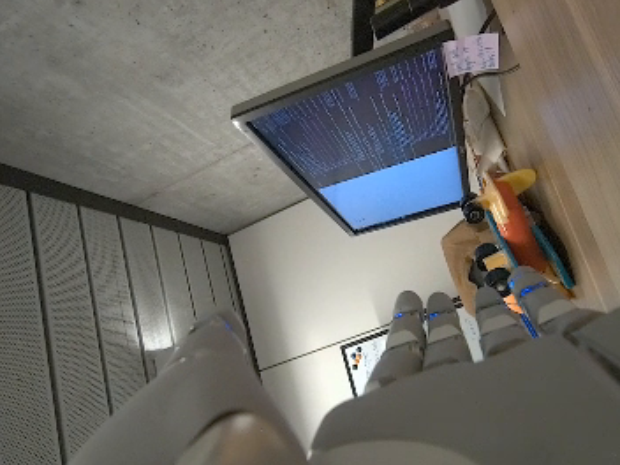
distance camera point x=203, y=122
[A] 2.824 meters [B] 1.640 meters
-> [B]
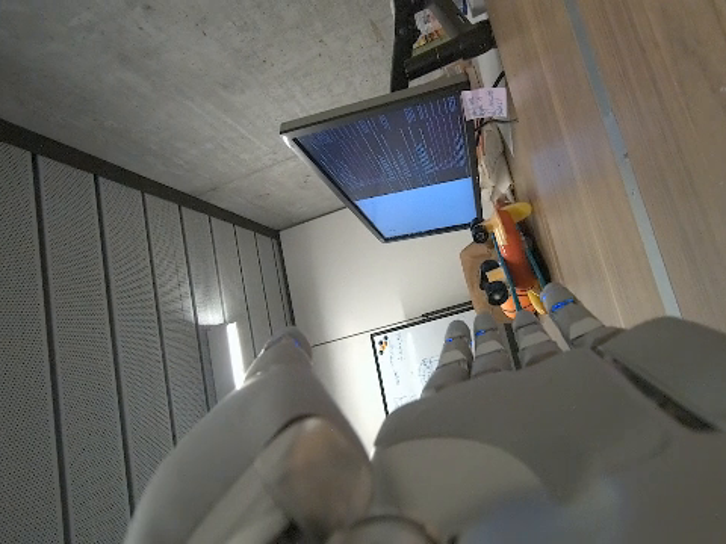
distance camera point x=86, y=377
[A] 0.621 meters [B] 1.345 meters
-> [B]
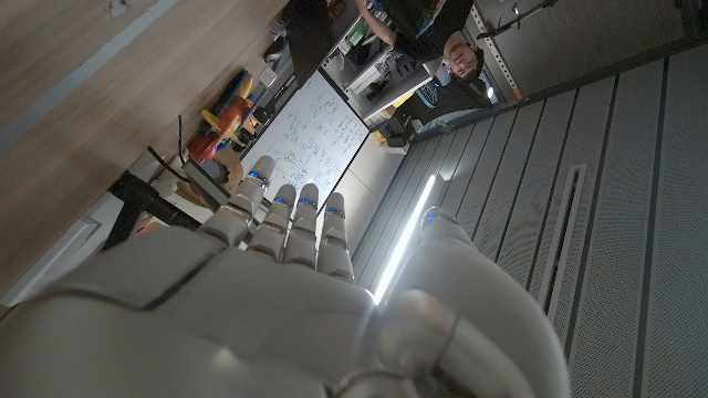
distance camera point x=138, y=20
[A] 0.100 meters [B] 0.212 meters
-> [B]
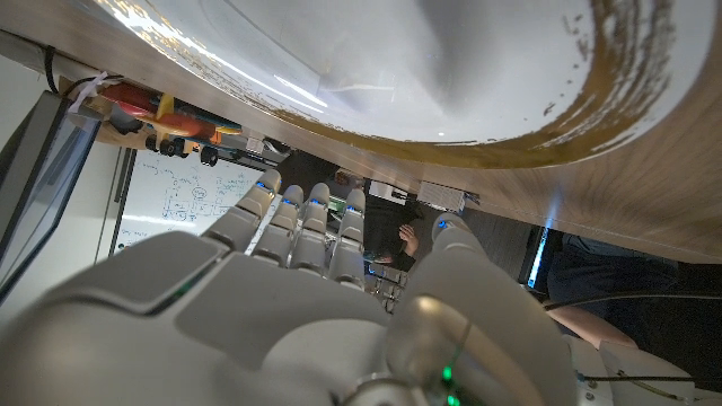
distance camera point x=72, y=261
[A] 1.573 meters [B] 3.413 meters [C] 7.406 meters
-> [A]
